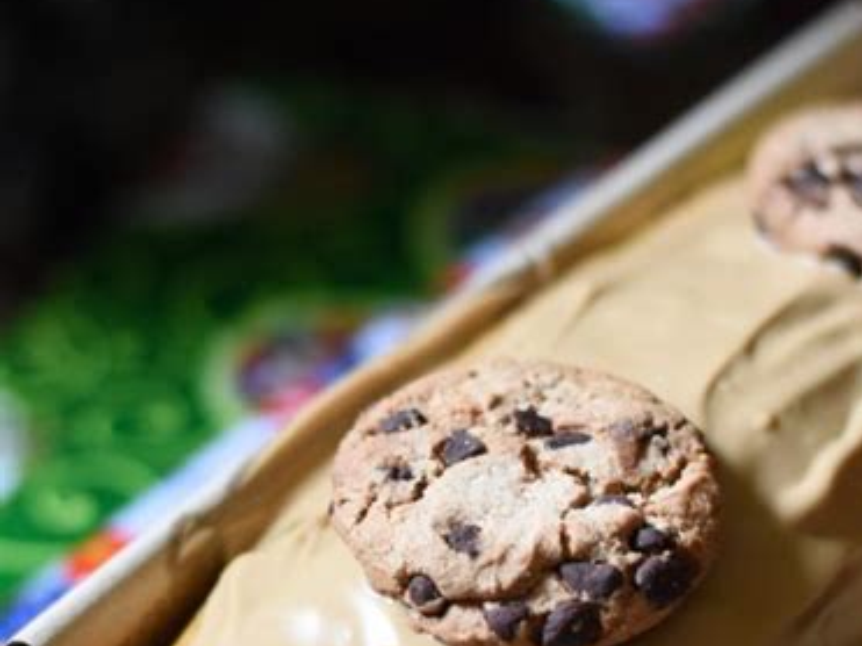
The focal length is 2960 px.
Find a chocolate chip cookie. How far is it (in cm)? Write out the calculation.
Pixel: (528, 505)
Edges: (333, 486), (714, 524)
Size in the image = √((714 − 333)² + (524 − 486)²) = 383 px
Actual size ≈ 5.5 cm
Distance from the camera = focal length × actual size / size in the image = 2960 × 5.5 / 383 = 42.5 cm
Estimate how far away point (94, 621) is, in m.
0.43
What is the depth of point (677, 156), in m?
0.52
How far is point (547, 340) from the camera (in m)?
0.47
